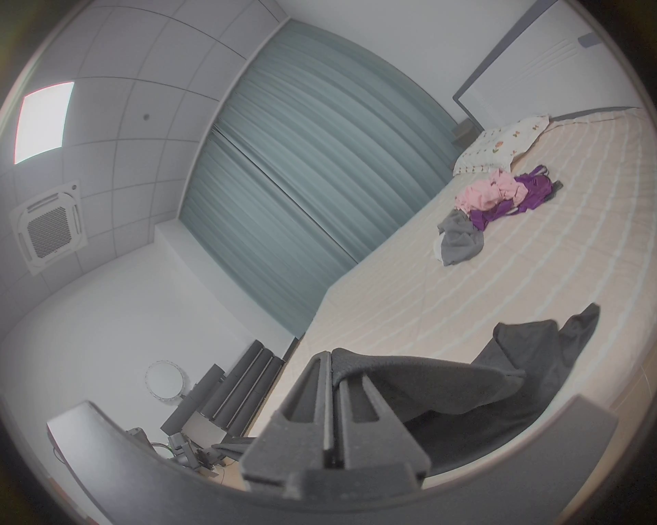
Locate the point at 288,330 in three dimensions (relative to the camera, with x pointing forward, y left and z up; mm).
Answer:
(2706, 622, -1088)

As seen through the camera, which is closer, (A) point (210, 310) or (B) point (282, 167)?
(B) point (282, 167)

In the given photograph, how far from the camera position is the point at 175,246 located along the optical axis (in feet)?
7.15

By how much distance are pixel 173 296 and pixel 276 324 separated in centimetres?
164.9

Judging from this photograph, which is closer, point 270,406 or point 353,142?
point 270,406

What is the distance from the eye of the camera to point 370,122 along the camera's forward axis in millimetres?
1348

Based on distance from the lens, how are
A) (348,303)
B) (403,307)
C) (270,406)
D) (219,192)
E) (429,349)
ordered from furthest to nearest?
(219,192)
(348,303)
(270,406)
(403,307)
(429,349)

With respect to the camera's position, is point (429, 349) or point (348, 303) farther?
point (348, 303)

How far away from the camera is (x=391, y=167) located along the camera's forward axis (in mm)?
1471

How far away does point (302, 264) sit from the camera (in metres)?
2.14

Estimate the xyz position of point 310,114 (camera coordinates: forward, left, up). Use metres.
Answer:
(1.437, 0.175, 1.473)

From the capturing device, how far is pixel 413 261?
2.523 feet

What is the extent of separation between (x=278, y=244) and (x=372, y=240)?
111.8cm

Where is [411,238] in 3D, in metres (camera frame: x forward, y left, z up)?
(1.005, -0.503, 0.149)

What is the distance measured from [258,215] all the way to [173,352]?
2101 millimetres

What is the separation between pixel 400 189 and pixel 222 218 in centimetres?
224.8

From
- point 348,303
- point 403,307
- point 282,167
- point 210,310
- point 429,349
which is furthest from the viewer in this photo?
point 210,310

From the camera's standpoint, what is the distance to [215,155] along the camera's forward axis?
1.85m

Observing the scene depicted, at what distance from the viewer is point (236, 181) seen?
192.4cm

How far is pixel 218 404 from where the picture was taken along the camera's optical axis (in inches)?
56.89

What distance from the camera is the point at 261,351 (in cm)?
224.3

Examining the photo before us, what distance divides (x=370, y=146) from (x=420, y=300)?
150.8cm

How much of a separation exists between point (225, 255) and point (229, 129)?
174.7cm
